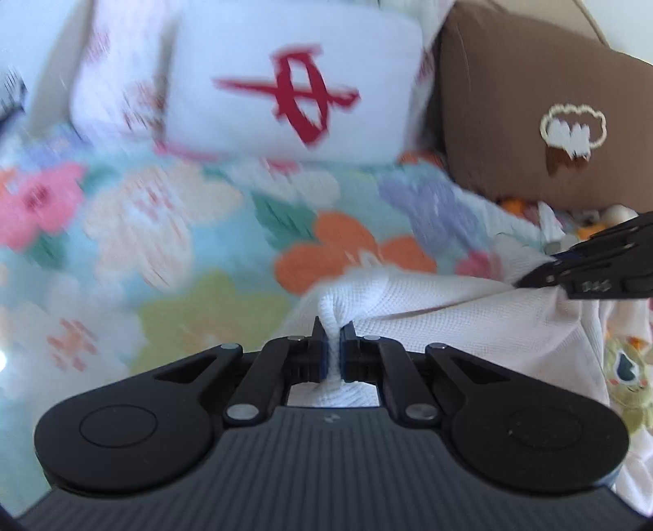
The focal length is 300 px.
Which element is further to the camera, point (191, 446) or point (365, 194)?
point (365, 194)

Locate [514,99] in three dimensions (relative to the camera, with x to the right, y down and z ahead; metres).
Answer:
(0.272, -0.226, 0.345)

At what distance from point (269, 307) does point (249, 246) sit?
0.061 meters

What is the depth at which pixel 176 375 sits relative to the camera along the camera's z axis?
75mm

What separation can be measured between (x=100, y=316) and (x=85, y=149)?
31.2 centimetres

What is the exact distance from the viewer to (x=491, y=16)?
32.0 centimetres

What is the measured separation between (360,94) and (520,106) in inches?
9.62

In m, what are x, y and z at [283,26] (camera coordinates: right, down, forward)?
(-0.056, -0.273, 0.291)

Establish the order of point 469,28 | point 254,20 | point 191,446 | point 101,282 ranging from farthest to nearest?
1. point 469,28
2. point 254,20
3. point 101,282
4. point 191,446

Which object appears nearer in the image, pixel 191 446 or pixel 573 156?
pixel 191 446

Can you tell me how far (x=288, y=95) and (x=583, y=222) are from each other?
0.582m

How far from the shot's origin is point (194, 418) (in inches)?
2.17

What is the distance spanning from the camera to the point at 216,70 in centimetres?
30.5

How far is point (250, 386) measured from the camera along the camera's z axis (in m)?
0.070

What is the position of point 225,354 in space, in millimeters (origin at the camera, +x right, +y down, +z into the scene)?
(-31, 31, 85)

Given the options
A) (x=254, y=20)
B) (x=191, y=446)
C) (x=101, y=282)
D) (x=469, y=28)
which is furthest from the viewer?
(x=469, y=28)

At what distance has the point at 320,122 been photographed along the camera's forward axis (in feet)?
1.138

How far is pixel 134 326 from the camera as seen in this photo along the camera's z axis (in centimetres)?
19.1

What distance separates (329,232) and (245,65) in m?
0.229

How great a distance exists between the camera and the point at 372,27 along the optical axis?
300mm

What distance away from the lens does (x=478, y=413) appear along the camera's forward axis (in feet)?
0.184

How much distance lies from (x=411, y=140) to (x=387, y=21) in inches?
8.11

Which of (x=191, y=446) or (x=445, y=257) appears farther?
(x=445, y=257)
